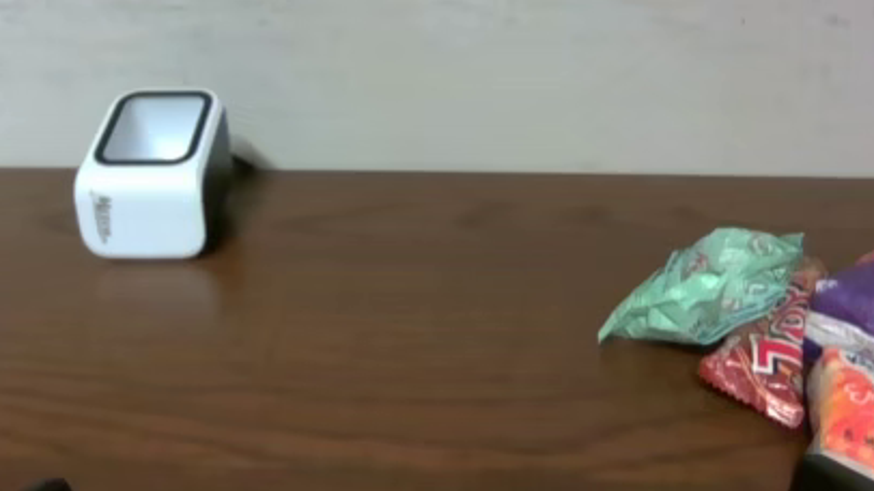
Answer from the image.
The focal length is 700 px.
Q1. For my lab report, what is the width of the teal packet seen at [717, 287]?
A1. I'd estimate 51 millimetres.

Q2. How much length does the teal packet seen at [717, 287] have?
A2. Around 114 millimetres, longest side.

